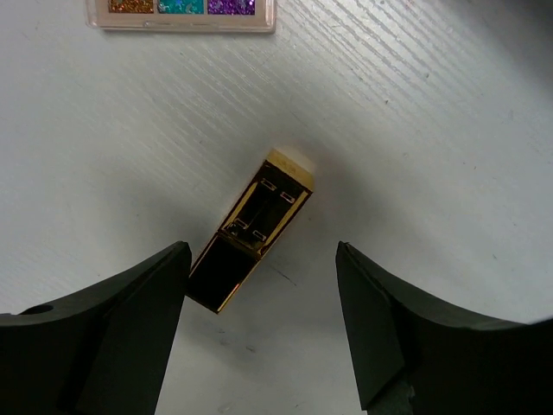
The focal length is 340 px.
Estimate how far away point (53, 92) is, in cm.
14.4
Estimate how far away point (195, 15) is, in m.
0.125
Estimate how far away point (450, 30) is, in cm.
12.3
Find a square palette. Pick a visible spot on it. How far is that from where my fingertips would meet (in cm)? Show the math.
Where the fingertips would meet: at (262, 250), depth ~ 14.9 cm
Square palette: at (133, 15), depth ~ 12.7 cm
Forward = object depth - fingertip depth = 12.7 - 14.9 = -2.2 cm
Right of the fingertips ~ -4.8 cm
Down from the fingertips ~ -9.2 cm
Straight-line distance = sqrt(forward**2 + right**2 + down**2) = sqrt((-2.2)**2 + (-4.8)**2 + (-9.2)**2) = 10.6 cm
